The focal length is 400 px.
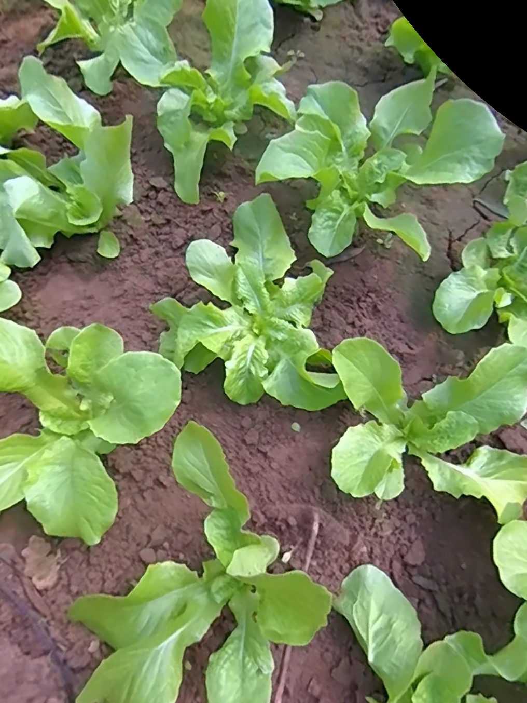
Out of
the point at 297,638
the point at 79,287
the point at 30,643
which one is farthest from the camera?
the point at 79,287

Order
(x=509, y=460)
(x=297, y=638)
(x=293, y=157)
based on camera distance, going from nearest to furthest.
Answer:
(x=297, y=638), (x=509, y=460), (x=293, y=157)

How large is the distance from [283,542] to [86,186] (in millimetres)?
566

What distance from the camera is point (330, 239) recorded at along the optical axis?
0.625m

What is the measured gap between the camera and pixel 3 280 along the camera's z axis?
22.27 inches

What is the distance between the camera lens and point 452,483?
50.7 centimetres

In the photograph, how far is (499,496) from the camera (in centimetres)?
52.3

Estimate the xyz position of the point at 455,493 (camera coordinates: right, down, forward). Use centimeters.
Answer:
(23.7, 17.5, 49.9)

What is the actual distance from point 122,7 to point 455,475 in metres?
0.983

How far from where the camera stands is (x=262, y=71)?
26.65 inches

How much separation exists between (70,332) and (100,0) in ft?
2.259

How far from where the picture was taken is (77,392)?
1.815 ft

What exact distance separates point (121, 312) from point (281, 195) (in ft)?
1.090

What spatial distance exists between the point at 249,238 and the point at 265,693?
57.2cm

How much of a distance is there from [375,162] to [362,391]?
0.386 metres

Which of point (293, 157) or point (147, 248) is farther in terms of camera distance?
point (147, 248)

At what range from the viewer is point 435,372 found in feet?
2.055

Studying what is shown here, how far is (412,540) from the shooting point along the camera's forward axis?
21.79 inches

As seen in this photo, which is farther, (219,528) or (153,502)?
(153,502)

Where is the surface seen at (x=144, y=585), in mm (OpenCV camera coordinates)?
(-131, 258, 446)

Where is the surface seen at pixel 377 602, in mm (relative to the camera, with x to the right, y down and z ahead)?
(139, 303, 490)

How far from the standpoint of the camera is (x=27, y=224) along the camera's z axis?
567 mm
